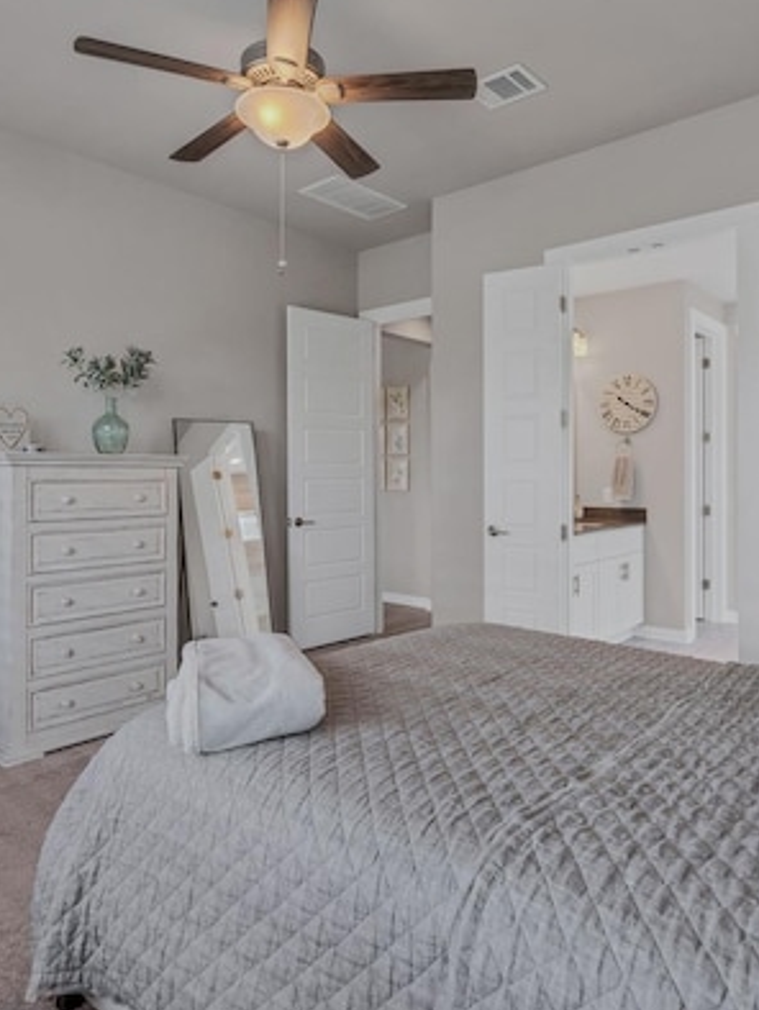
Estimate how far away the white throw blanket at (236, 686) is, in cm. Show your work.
Edges: (165, 698), (326, 697)
Real span ~ 33.3 cm
Span in the image = sqrt((326 - 165)**2 + (698 - 697)**2) = 161 px
Focal length ~ 740 px
Depth = focal length * real span / span in the image = 740 * 33.3 / 161 = 153.1 cm
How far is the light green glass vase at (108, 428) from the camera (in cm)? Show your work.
Edges: (110, 395), (110, 455)
Real span ~ 31.0 cm
Span in the image = 455 - 395 = 60 px
Depth = focal length * real span / span in the image = 740 * 31.0 / 60 = 382.3 cm
